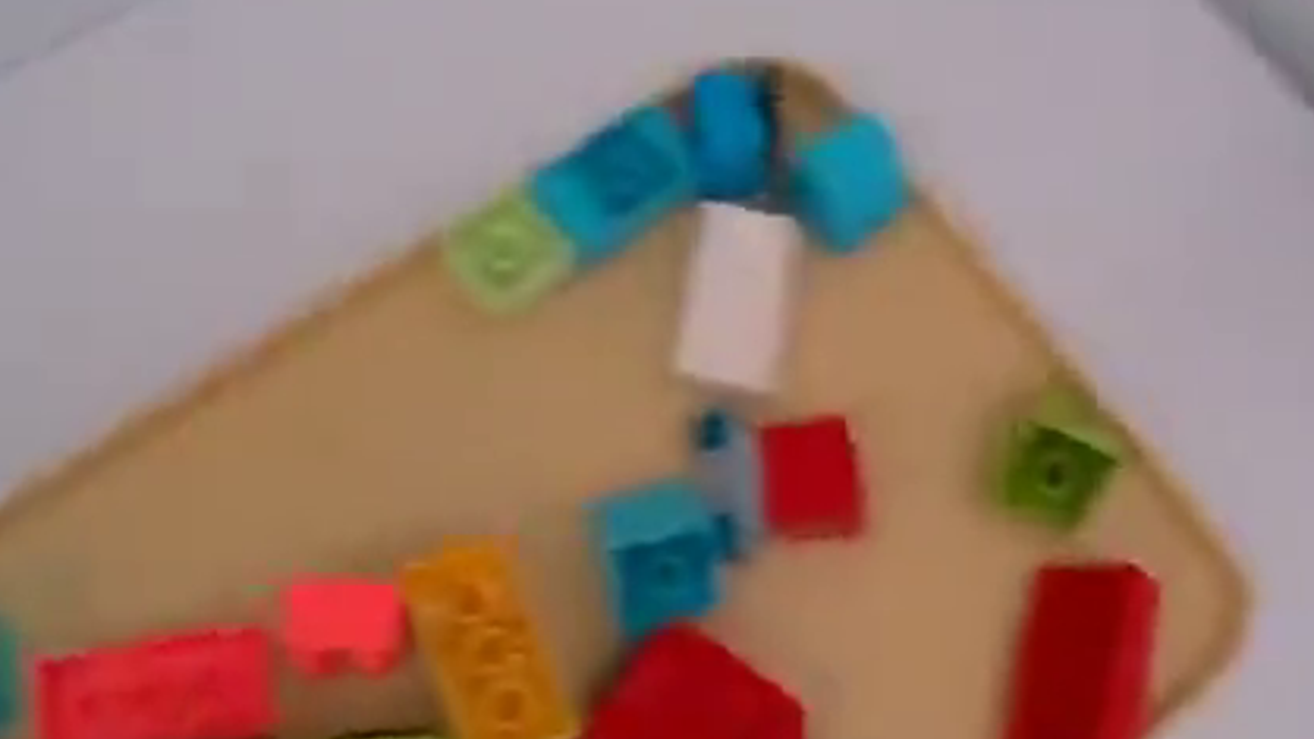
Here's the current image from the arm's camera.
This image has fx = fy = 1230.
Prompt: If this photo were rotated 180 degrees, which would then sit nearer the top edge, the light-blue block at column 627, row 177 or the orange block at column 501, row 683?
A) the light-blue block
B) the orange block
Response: B

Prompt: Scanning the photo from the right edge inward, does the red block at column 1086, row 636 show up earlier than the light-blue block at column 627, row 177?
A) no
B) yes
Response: B

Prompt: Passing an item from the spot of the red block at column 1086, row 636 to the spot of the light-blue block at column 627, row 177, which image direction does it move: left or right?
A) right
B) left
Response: B

